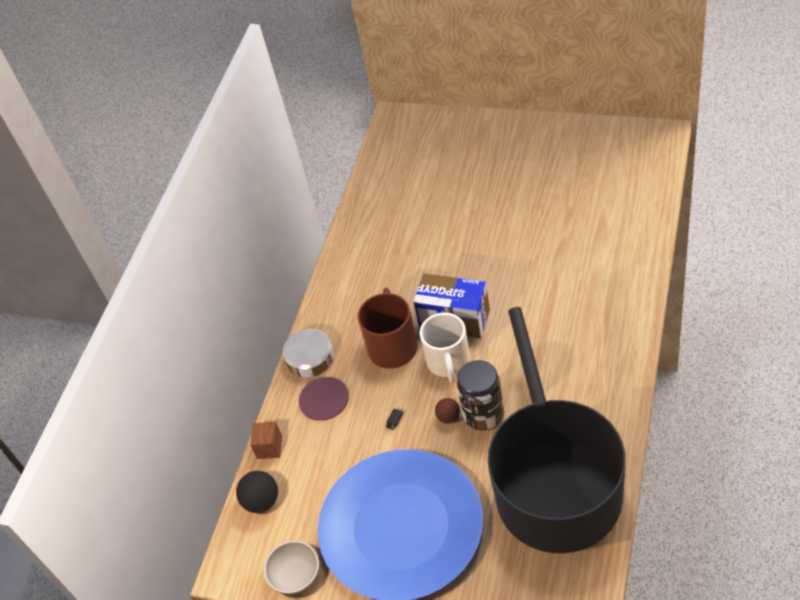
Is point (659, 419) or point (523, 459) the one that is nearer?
point (523, 459)

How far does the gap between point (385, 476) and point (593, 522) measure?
0.349 meters

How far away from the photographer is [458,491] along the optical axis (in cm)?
172.9

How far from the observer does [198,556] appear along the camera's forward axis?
7.455 ft

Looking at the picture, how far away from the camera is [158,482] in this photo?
2067 mm

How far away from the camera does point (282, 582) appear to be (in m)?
1.688

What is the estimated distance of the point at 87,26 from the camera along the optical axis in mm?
4141

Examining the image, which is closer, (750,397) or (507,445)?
(507,445)

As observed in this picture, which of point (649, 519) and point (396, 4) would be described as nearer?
point (396, 4)

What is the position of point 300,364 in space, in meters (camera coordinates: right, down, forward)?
(-0.170, 0.110, 1.898)

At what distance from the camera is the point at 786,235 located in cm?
305.1

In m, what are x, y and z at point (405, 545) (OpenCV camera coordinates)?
(0.008, 0.374, 1.696)

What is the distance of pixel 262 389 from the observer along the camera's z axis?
8.223 feet

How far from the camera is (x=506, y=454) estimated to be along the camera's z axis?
1731 millimetres

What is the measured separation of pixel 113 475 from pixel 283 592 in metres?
0.426

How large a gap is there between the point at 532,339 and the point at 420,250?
295 mm

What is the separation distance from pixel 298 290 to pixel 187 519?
668 millimetres
